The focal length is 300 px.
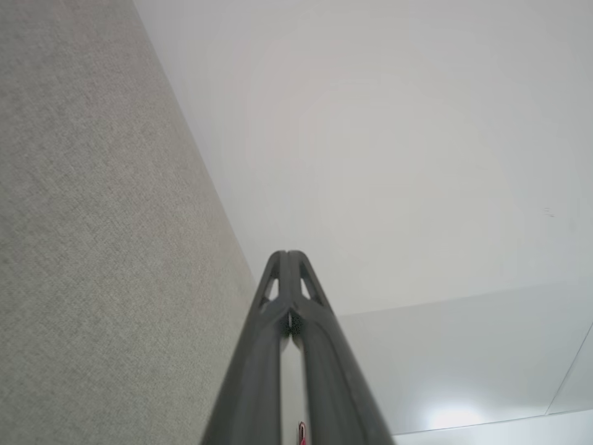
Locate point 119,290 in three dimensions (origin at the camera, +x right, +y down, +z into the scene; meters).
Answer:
(-0.114, 0.043, 0.190)

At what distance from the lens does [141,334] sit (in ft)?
0.657

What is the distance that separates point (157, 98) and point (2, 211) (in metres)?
0.188

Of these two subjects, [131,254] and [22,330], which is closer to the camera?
[22,330]

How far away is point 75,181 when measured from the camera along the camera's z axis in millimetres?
172

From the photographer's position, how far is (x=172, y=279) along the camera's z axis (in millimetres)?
244

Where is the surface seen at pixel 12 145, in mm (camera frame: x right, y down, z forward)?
(-141, -38, 139)

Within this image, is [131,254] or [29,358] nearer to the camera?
[29,358]

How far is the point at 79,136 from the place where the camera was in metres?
0.179

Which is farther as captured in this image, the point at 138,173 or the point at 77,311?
the point at 138,173

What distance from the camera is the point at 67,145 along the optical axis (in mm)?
170

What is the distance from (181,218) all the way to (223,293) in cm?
10.2

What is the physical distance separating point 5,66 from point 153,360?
19.5 centimetres

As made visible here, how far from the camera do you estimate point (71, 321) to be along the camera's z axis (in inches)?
6.13

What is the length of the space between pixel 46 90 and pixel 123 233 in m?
0.096

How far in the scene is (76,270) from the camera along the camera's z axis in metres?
0.163

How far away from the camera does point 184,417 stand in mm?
229

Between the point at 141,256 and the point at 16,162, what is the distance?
9.5 centimetres

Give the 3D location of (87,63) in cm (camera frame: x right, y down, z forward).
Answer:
(-14.6, -11.1, 19.7)

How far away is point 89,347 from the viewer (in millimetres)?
164
